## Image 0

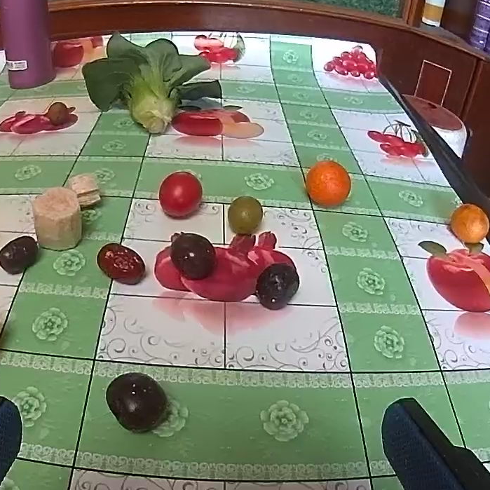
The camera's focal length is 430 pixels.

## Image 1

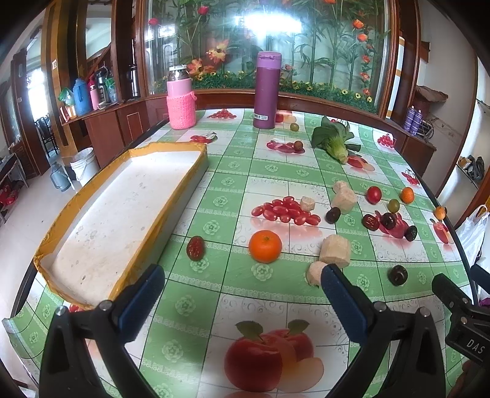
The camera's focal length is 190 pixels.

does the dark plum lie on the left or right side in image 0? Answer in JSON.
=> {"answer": "left"}
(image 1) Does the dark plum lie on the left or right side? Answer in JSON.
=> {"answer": "right"}
